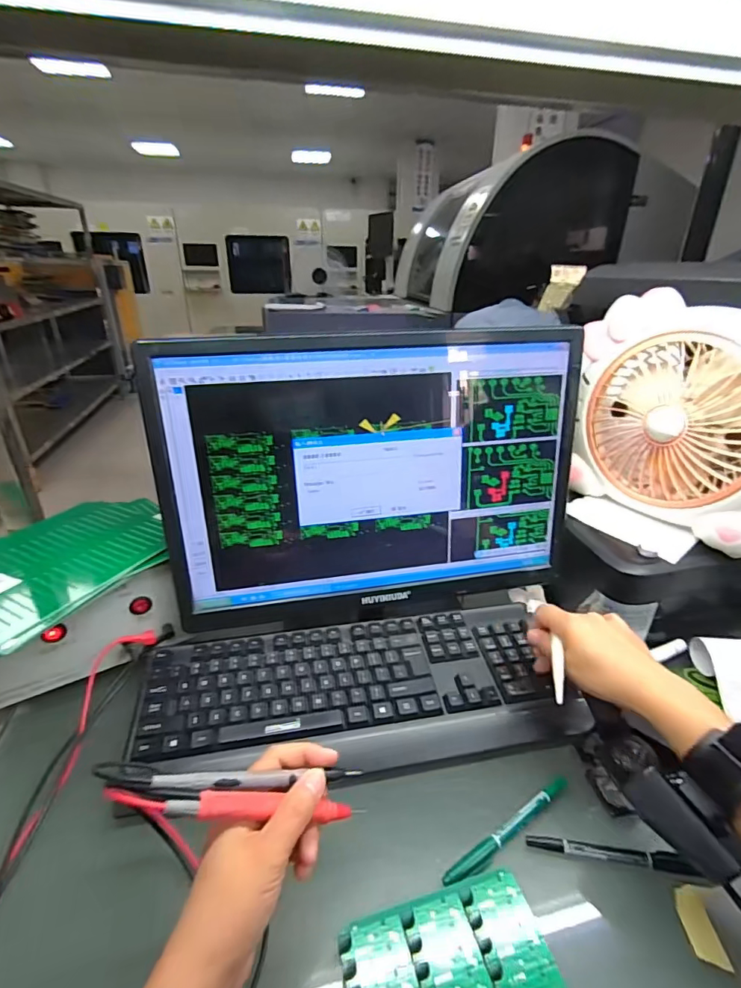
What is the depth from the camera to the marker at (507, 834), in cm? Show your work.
Edge pixels: (444, 887), (566, 784)
Actual span parallel to the image plane ≈ 12.9 cm
Apparent span = √((566 - 444)² + (887 - 784)²) = 160 px
Focal length ≈ 460 px
Distance from the camera = focal length × actual span / apparent span = 460 × 12.9 / 160 = 37.1 cm
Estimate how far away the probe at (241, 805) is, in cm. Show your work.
Edge pixels: (113, 801), (351, 808)
Actual span parallel to the image plane ≈ 15.2 cm
Apparent span = √((351 - 113)² + (808 - 801)²) = 238 px
Distance from the camera = focal length × actual span / apparent span = 460 × 15.2 / 238 = 29.4 cm
